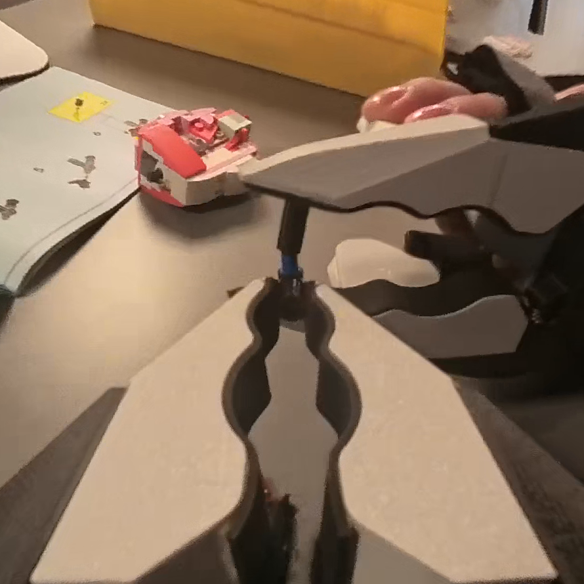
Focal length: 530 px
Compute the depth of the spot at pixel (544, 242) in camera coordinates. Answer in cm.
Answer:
17.9 centimeters
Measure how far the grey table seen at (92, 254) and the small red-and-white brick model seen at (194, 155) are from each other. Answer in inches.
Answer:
3.0 inches
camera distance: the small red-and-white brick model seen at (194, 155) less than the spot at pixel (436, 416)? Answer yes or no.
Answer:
No
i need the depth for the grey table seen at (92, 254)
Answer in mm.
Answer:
263 millimeters
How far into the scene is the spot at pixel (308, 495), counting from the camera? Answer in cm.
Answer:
18.9 centimeters
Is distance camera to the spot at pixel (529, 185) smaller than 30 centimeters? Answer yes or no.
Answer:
Yes
